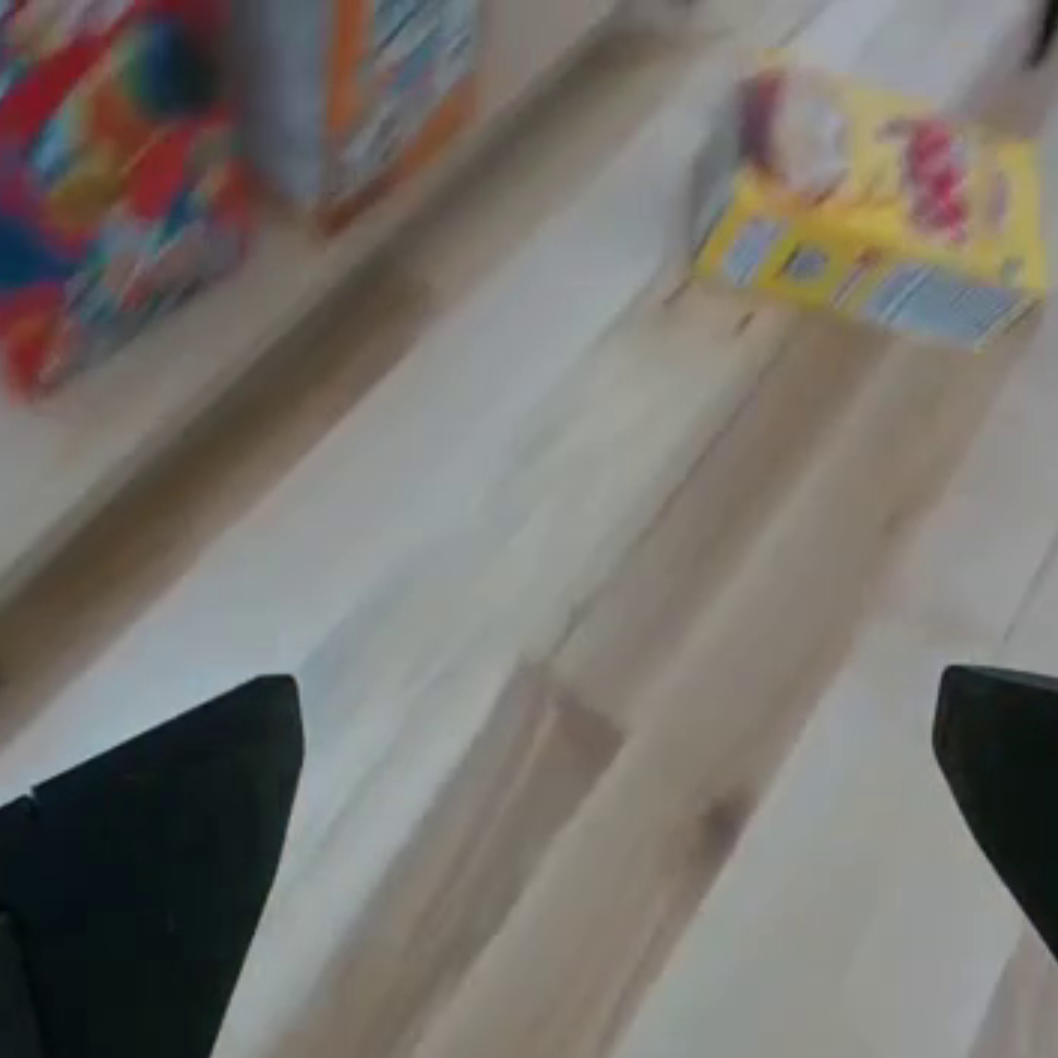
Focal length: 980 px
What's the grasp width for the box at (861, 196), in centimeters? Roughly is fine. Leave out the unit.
8
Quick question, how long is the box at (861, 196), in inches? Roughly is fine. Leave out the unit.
5
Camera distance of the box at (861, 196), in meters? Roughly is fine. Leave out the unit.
0.34
